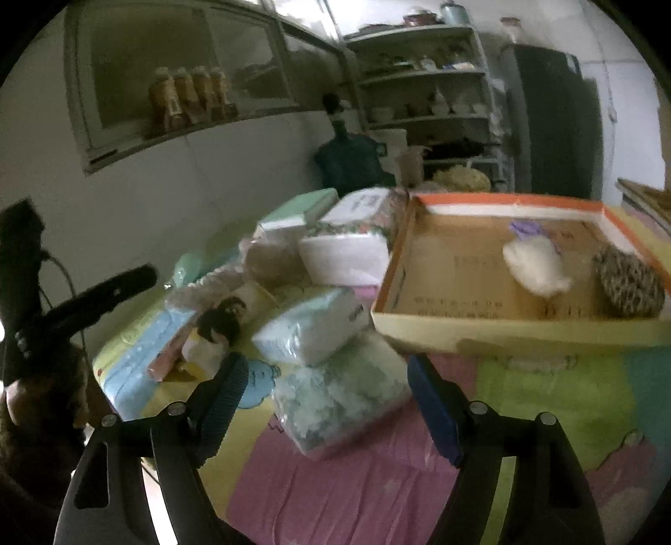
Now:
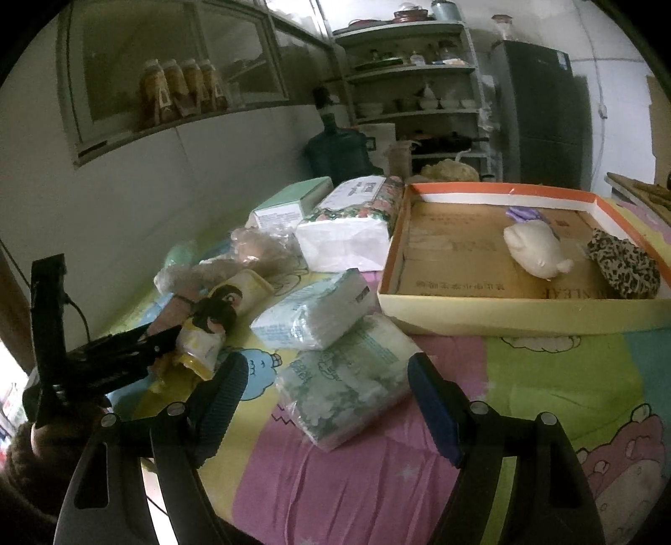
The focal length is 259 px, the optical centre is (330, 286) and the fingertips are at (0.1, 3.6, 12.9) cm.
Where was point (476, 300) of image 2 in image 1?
[472, 319]
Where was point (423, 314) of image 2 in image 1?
[418, 333]
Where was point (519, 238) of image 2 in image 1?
[518, 255]
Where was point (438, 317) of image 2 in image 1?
[432, 336]
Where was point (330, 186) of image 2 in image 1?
[335, 198]
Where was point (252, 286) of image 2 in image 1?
[256, 297]
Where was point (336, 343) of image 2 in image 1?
[328, 359]
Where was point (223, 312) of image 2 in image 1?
[226, 323]
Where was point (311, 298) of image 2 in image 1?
[306, 316]
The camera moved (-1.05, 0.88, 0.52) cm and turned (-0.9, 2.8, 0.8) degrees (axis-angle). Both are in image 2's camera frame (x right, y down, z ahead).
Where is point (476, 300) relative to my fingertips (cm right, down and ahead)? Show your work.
Match in image 1: (472, 319)
Lens distortion: too large to triangulate
Depth by eye ~ 12.9 cm
Right of the camera ~ 8.3 cm
Down from the camera ~ 0.8 cm
From the fingertips = (right, down, depth) - fingertips = (8.3, 0.8, 12.9) - (0.1, 3.6, 12.9) = (8.2, -2.8, 0.0) cm
Would the fingertips close on that exact spot? no
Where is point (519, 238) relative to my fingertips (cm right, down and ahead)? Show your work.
Match in image 1: (518, 255)
Lens distortion: too large to triangulate
Depth by eye ~ 14.1 cm
Right of the camera ~ 13.0 cm
Down from the camera ~ -3.3 cm
From the fingertips = (right, down, depth) - fingertips = (13.0, -3.3, 14.1) - (0.1, 3.6, 12.9) = (12.9, -6.9, 1.2) cm
Would the fingertips close on that exact spot? no
